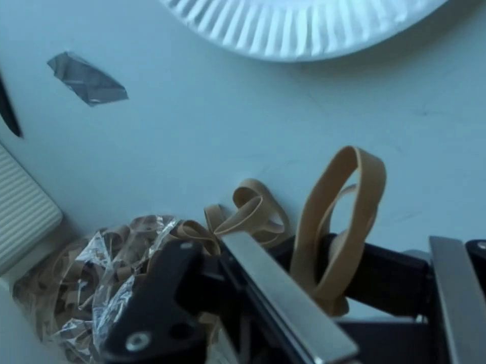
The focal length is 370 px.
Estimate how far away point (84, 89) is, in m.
0.315
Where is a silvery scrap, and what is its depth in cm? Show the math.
Location: (87, 78)
Endpoints: (53, 56), (114, 101)
Span in the image = √((114 − 53)² + (101 − 56)²) = 76 px
True span ≈ 6.2 cm
Distance = focal length × true span / span in the image = 370 × 6.2 / 76 = 30.2 cm
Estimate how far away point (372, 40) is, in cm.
19.4
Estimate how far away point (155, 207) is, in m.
0.354
